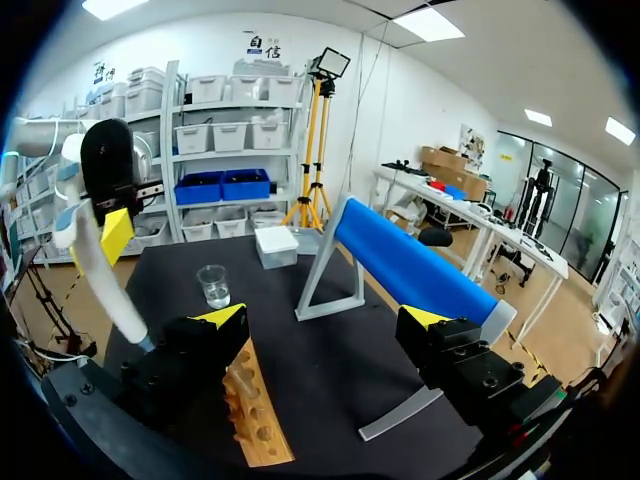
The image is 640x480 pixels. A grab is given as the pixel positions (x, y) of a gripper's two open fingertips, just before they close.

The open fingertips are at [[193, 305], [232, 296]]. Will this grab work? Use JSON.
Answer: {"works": false, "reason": "misses"}

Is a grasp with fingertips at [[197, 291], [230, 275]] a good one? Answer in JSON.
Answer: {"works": true}

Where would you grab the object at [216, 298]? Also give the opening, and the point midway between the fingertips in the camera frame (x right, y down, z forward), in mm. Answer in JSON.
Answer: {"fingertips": [[196, 288], [231, 279]], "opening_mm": 87, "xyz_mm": [-244, 111, 412]}

